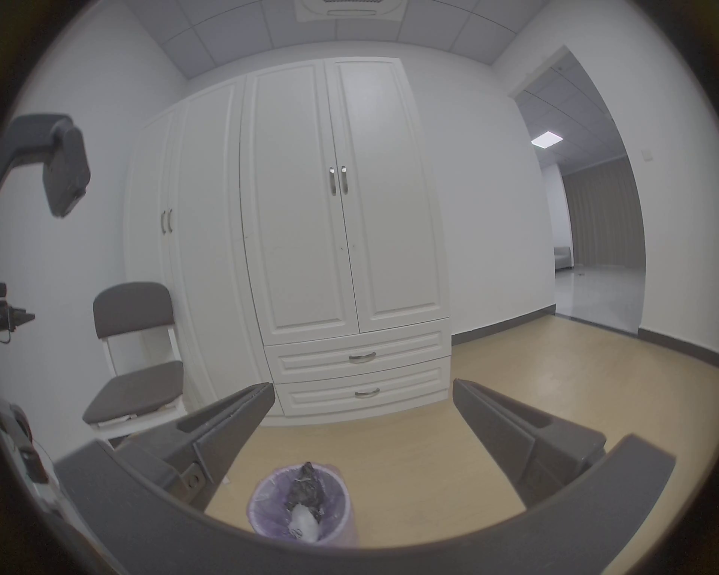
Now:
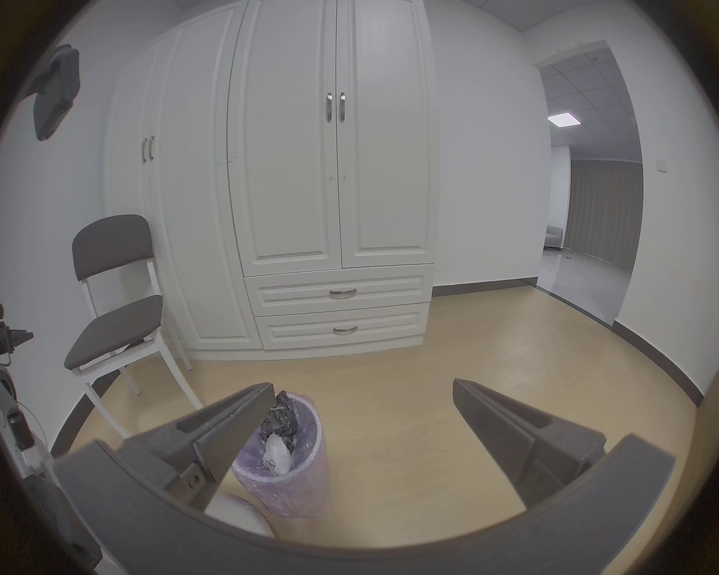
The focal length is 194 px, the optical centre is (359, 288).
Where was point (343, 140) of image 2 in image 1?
[348, 211]
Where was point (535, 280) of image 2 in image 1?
[553, 308]
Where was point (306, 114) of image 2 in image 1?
[313, 189]
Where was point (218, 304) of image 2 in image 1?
[239, 371]
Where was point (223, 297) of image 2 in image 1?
[243, 364]
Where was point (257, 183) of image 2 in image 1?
[273, 257]
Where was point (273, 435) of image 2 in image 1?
[299, 505]
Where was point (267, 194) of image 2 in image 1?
[283, 267]
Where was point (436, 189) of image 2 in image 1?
[442, 245]
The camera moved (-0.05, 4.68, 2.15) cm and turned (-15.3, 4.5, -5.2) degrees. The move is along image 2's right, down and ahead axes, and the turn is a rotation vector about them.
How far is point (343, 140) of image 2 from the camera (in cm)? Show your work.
In image 1: (348, 211)
Lens distortion: too large to triangulate
Depth ≈ 57.7 cm
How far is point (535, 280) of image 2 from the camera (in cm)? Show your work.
In image 1: (553, 308)
Lens distortion: too large to triangulate
Depth ≈ 165.9 cm
